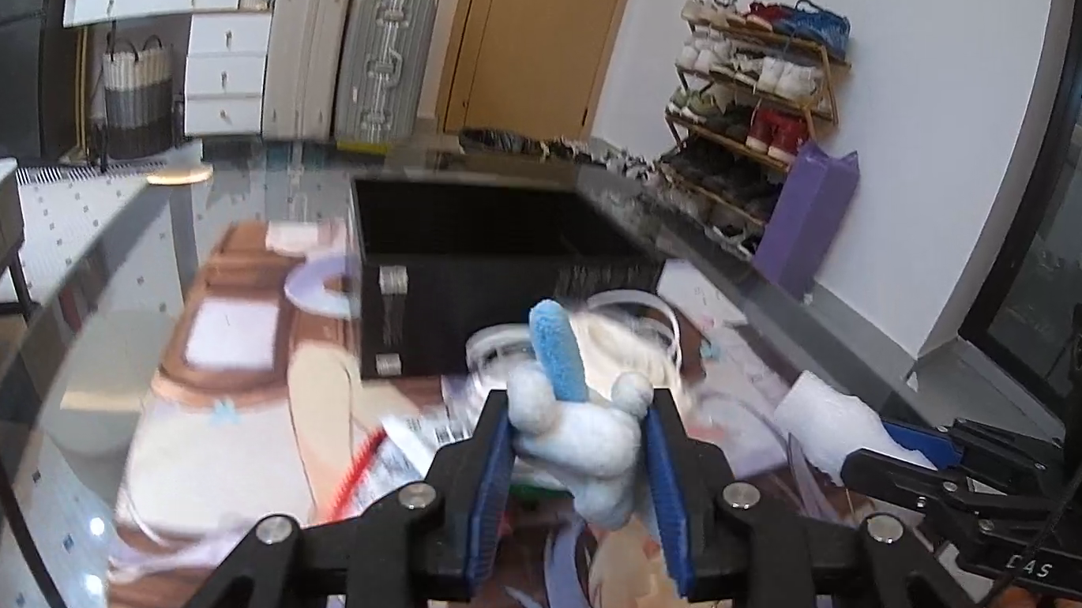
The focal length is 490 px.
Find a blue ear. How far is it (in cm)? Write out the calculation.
Location: (555, 346)
Opposite edges: (541, 302), (573, 401)
Apparent span = √((573 - 541)² + (401 - 302)²) = 104 px
Real span ≈ 2.4 cm
Distance = focal length × real span / apparent span = 490 × 2.4 / 104 = 11.3 cm
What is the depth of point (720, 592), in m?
0.065
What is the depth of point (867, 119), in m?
1.423
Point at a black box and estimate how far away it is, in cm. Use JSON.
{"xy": [455, 260], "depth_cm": 22.5}
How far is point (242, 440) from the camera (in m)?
0.175
